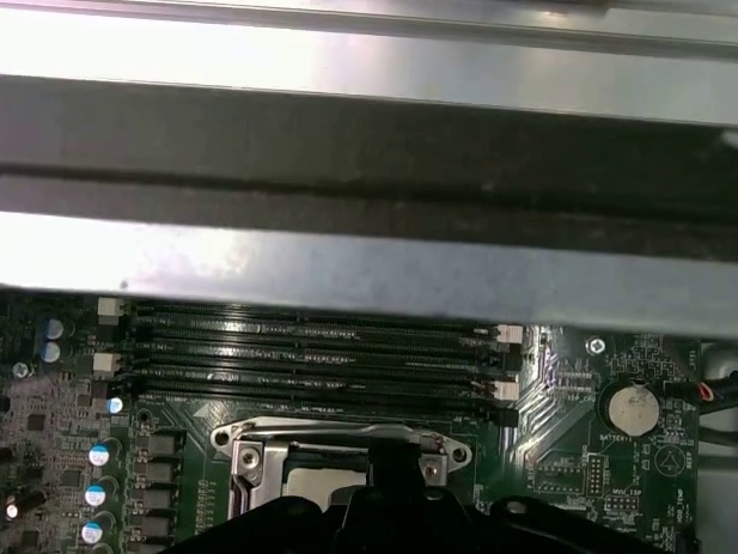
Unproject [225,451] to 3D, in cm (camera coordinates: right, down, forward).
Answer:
(-5.6, 6.9, 18.4)

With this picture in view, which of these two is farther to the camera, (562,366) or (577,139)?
(562,366)

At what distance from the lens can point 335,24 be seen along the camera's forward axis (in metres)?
0.224

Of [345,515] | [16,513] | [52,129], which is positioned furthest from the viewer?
[16,513]

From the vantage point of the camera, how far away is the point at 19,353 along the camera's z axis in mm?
186

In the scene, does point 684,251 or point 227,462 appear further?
point 227,462

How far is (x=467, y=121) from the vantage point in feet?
0.136

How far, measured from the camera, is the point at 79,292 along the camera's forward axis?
0.042 meters

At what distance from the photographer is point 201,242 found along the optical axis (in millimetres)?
42

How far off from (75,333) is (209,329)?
0.179 feet

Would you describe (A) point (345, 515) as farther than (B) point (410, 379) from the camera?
No

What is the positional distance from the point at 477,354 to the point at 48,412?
172mm

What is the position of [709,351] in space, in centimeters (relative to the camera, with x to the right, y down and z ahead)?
(14.9, 3.2, 20.6)

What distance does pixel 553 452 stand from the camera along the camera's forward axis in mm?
188

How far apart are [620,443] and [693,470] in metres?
0.031

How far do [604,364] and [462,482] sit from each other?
74mm

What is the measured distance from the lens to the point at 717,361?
205mm

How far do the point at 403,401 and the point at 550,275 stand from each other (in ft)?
0.499

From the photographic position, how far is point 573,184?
4.1 cm

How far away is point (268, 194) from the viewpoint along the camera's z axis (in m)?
0.042

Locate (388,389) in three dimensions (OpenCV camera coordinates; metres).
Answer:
(0.007, 0.044, 0.186)

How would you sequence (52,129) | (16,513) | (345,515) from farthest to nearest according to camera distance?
(16,513) → (345,515) → (52,129)

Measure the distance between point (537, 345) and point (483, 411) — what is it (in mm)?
35
